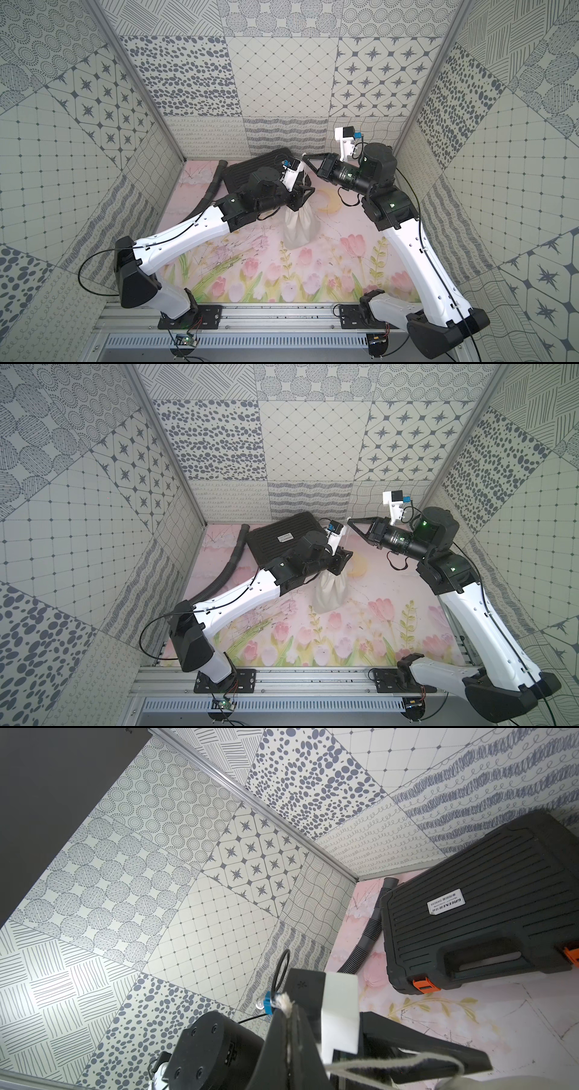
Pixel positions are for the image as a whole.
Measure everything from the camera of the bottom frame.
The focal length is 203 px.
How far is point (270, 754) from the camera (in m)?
0.591
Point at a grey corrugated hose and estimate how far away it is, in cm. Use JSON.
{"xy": [367, 944], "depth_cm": 66.9}
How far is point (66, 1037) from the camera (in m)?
0.572
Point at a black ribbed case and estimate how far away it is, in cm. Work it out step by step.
Location: (486, 915)
Edge pixels: (473, 843), (494, 977)
Span in pixels = √((494 − 473)² + (977 − 843)²) = 136 px
True span ≈ 28.0 cm
Distance = focal length × true span ÷ span in pixels = 203 × 28.0 ÷ 136 = 41.8 cm
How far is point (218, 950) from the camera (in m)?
0.738
